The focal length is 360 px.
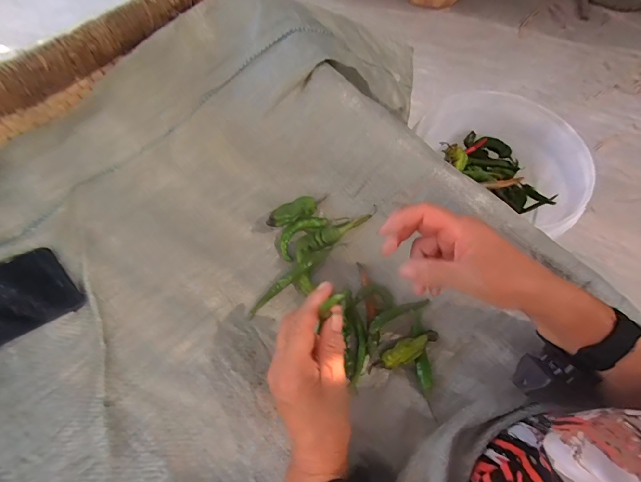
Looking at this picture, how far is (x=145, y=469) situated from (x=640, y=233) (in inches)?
52.82

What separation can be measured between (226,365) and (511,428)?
0.281 meters

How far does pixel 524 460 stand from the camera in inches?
11.63

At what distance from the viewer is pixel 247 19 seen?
424 mm

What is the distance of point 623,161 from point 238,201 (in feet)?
4.404

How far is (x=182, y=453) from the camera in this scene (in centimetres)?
33.2

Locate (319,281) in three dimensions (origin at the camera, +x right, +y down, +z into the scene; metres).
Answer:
(-0.001, 0.049, 0.426)

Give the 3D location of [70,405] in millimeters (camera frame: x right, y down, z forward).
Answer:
(-235, 155, 335)

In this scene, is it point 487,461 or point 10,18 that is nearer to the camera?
point 487,461

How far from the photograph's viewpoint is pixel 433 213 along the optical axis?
30.0 centimetres

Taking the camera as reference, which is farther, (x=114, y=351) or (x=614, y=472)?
(x=114, y=351)

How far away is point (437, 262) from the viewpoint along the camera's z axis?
29.7 cm

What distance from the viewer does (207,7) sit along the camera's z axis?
0.420 m

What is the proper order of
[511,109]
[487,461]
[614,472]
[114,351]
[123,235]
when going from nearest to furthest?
[614,472] → [487,461] → [114,351] → [123,235] → [511,109]

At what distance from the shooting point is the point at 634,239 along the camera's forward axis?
103.3 cm

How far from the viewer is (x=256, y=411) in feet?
1.148

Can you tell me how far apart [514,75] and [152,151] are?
4.606 feet

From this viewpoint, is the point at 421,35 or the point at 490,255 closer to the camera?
the point at 490,255

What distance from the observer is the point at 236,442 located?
34.1 centimetres

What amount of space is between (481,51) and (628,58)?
0.696 m

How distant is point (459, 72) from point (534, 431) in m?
1.332

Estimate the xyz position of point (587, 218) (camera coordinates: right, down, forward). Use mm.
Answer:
(775, -66, 1034)

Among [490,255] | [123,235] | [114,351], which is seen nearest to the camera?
[490,255]
